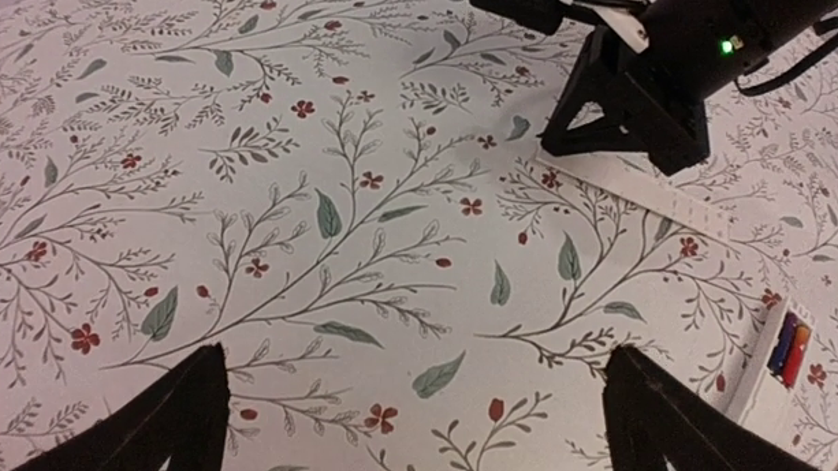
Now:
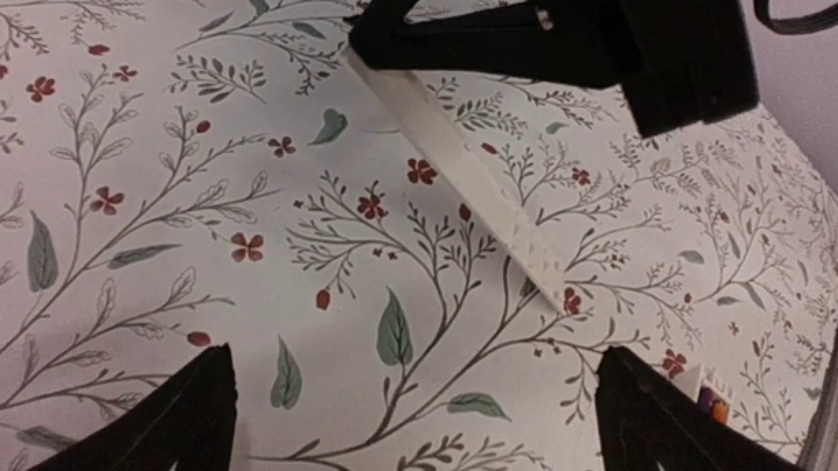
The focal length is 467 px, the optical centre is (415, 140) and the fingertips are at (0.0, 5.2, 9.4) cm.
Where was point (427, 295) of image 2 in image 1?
[590, 237]
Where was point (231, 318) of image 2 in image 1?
[464, 250]
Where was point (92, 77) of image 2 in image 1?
[341, 99]
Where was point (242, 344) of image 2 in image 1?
[471, 266]
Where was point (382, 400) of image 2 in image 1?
[561, 302]
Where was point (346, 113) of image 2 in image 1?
[528, 118]
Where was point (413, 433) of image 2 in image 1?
[581, 324]
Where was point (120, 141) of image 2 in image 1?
[374, 142]
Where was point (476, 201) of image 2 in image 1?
[622, 177]
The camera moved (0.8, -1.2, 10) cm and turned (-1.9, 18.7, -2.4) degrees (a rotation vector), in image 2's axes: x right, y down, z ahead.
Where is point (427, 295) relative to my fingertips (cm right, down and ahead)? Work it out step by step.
In image 1: (590, 237)
Lens distortion: small
Corrected for the turn = (590, 237) rotated by (1.9, -18.7, 2.4) degrees = (426, 219)
Parallax in y = 219 − 295 = -76 px
Pixels from centre = 219 − 140 = 79 px
Depth = (focal length × move down − pixels from centre × move ahead) / parallax = (467 × (-1.2) − 79 × 10) / (-76) = (-560.4 − 790) / (-76) = -1350.4 / (-76) = 17.8 cm
Right of the camera ≈ 0.5 cm
Down from the camera ≈ 6.1 cm
From the fingertips = (right, down, depth) − fingertips = (0.5, 6.1, 17.8) − (0.0, 5.2, 9.4) = (0.5, 0.9, 8.4) cm
Would the fingertips close on that exact spot? no
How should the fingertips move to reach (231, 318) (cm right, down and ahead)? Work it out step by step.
In image 1: (464, 250)
Lens distortion: too large to triangulate
Depth by eye ≈ 15.1 cm
Right of the camera ≈ -6.6 cm
Down from the camera ≈ 6.4 cm
From the fingertips = (right, down, depth) − fingertips = (-6.6, 6.4, 15.1) − (0.0, 5.2, 9.4) = (-6.6, 1.2, 5.7) cm
Would the fingertips close on that exact spot? no
